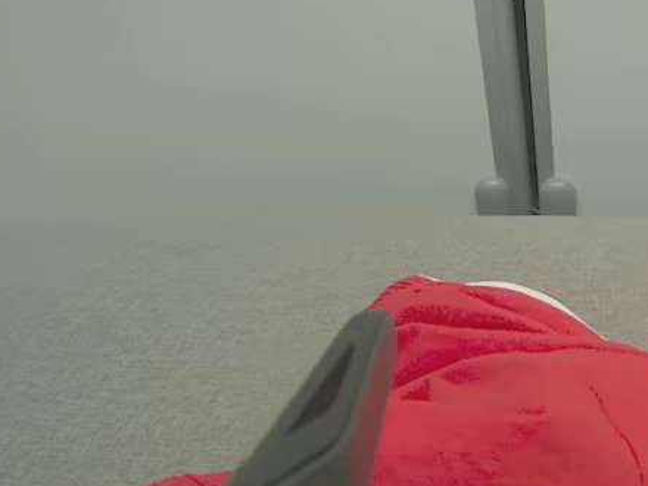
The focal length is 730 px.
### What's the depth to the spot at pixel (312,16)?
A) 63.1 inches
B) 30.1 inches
B

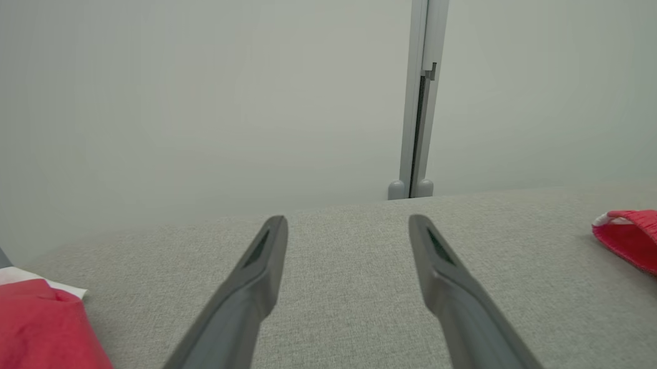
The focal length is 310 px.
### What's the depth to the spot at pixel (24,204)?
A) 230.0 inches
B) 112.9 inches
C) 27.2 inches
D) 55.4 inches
C

